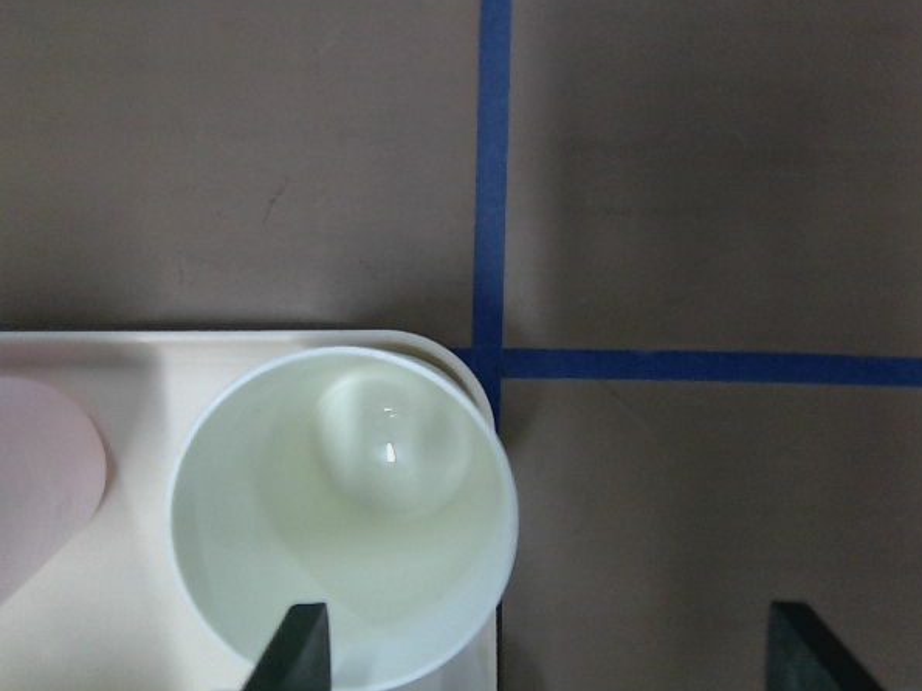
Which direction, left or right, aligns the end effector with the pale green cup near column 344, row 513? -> Left
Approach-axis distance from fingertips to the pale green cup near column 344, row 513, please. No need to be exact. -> About 0.07 m
